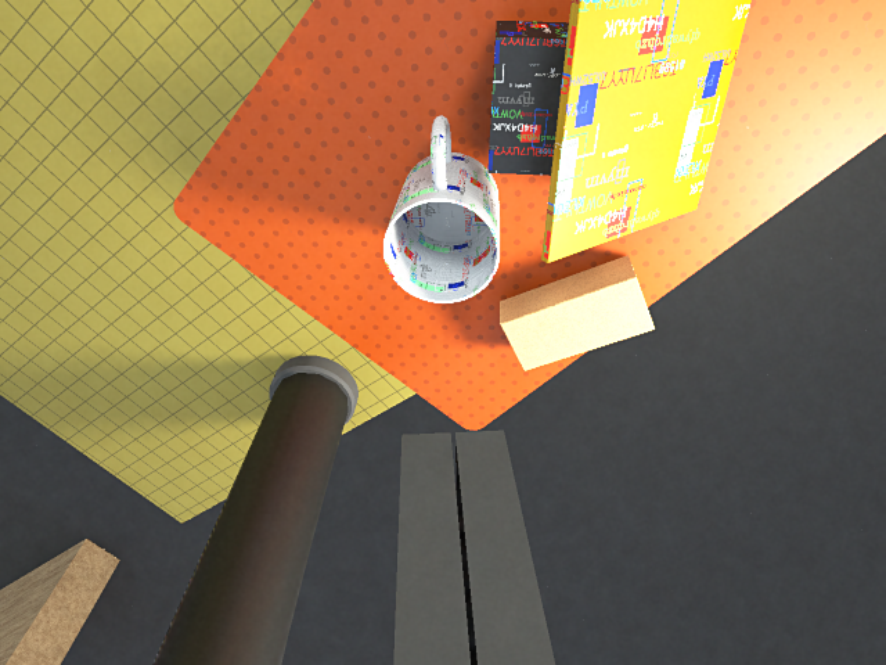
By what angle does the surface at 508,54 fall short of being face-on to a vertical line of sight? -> 0 degrees
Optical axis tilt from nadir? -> 35 degrees
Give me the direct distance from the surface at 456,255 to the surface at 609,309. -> 13.9 centimetres
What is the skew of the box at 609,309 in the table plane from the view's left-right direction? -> 26 degrees
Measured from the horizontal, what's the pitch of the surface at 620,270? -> 90 degrees
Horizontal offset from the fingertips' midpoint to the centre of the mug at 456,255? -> 11.3 centimetres
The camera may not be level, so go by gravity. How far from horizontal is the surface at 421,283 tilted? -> 90 degrees
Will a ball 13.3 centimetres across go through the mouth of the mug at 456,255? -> nope
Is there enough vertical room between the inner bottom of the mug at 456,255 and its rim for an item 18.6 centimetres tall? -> nope
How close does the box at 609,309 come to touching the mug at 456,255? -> 6.8 centimetres
